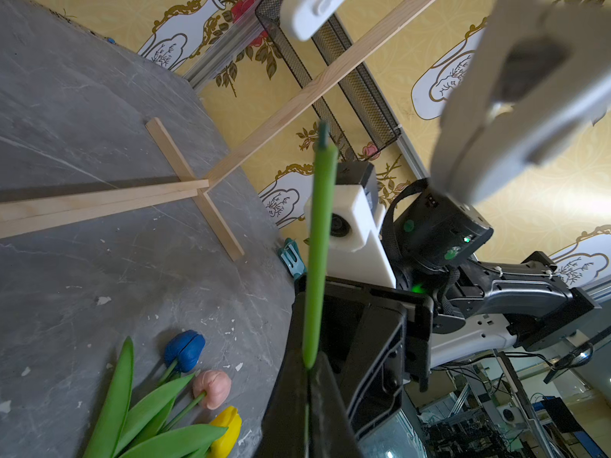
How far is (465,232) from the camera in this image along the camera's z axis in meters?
0.190

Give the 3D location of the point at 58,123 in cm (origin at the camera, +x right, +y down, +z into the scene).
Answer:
(-29.7, -11.9, 30.0)

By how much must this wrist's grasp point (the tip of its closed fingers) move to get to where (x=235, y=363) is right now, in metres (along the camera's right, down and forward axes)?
(-0.097, 0.127, 0.263)

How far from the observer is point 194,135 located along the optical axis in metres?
0.574

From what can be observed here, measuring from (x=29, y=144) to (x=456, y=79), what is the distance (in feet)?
2.673

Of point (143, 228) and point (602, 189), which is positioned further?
point (602, 189)

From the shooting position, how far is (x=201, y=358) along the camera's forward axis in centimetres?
31.7

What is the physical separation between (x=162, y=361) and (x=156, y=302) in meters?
0.062

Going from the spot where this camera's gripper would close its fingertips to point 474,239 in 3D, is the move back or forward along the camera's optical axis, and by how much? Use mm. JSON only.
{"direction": "forward", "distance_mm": 94}

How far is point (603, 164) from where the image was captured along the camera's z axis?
620mm

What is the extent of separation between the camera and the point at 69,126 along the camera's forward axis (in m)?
0.310

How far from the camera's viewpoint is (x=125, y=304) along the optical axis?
269 mm

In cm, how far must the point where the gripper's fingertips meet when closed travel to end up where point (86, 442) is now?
22.1

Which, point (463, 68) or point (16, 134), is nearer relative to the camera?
point (16, 134)

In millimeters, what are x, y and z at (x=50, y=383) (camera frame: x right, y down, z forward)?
(-194, 109, 194)

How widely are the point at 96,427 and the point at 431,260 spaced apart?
28.8 cm

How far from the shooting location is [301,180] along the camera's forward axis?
0.760 metres

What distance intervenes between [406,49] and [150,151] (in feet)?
2.110

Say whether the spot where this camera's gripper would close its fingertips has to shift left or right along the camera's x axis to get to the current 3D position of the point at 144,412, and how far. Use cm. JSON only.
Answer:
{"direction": "left", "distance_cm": 14.0}

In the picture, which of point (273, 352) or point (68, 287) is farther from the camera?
point (273, 352)

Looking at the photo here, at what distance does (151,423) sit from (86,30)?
1.902 ft

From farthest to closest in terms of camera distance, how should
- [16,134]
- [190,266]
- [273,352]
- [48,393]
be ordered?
1. [273,352]
2. [190,266]
3. [16,134]
4. [48,393]

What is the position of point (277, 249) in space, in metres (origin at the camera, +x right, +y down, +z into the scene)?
(-0.072, 0.047, 0.650)

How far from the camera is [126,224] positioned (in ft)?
1.032

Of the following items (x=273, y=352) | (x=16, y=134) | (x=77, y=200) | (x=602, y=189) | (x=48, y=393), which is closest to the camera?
(x=48, y=393)

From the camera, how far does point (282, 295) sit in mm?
560

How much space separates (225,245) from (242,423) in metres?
0.251
